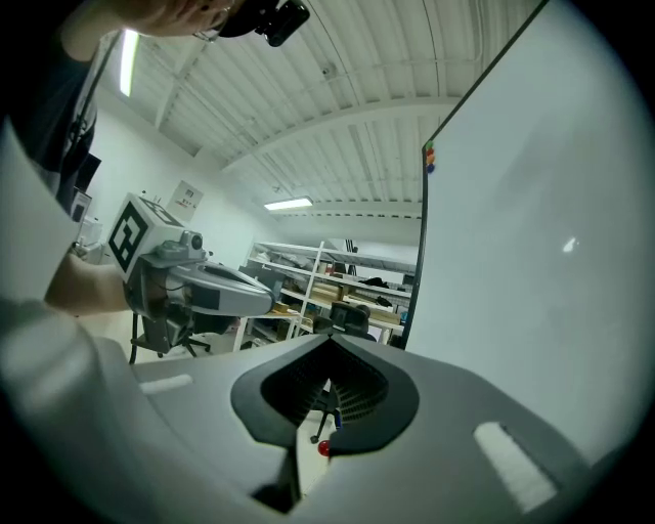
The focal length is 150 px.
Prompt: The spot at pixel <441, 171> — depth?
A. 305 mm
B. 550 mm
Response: A.

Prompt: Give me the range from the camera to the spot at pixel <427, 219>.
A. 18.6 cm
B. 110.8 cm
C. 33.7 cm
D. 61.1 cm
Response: C.

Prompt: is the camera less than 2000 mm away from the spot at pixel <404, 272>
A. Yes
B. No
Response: B.

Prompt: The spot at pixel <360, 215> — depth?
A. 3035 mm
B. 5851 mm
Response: A.

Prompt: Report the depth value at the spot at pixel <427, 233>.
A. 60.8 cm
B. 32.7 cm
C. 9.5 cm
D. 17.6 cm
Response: B.

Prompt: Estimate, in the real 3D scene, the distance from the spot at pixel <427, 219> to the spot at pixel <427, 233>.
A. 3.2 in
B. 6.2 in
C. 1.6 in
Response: C.

